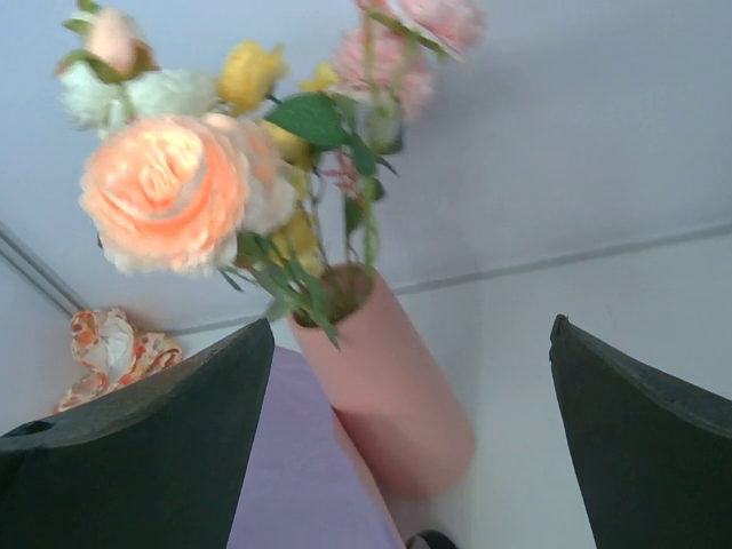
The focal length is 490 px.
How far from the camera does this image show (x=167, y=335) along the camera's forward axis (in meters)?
0.982

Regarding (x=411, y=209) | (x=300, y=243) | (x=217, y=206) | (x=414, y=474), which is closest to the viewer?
(x=217, y=206)

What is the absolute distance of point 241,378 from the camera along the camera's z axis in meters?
0.126

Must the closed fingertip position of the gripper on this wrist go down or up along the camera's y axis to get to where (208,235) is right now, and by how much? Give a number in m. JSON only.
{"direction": "up", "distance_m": 0.038}

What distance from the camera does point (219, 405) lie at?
112mm

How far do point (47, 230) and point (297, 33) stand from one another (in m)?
0.566

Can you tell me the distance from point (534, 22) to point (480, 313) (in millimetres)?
386

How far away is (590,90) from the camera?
1.907ft

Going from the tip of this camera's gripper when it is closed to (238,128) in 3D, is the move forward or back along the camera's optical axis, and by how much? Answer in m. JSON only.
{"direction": "forward", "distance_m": 0.150}

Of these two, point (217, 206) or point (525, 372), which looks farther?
point (525, 372)

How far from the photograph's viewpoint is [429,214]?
73.3 centimetres

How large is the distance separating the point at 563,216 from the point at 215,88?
0.527 meters

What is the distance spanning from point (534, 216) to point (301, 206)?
0.439 metres

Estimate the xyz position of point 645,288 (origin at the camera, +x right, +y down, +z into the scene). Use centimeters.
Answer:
(37.9, 1.9, 63.2)

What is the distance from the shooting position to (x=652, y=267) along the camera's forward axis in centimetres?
65.4

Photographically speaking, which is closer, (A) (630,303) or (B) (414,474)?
(B) (414,474)

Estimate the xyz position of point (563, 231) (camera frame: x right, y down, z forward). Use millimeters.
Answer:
(298, -65, 717)

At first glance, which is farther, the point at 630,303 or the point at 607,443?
the point at 630,303

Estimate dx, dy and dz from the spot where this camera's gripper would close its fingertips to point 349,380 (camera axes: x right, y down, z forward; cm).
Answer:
(-2.6, 7.1, 26.8)

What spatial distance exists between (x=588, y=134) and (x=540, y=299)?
0.769 ft

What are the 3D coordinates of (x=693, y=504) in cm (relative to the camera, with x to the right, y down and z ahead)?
(4.9, 3.5, 6.9)

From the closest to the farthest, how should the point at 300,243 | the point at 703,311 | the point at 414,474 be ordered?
the point at 300,243 < the point at 414,474 < the point at 703,311

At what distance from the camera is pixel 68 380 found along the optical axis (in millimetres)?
952

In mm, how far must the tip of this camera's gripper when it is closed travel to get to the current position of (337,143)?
221

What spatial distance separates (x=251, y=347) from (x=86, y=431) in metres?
0.060

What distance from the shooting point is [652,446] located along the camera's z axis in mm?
82

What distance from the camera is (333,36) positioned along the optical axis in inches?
23.01
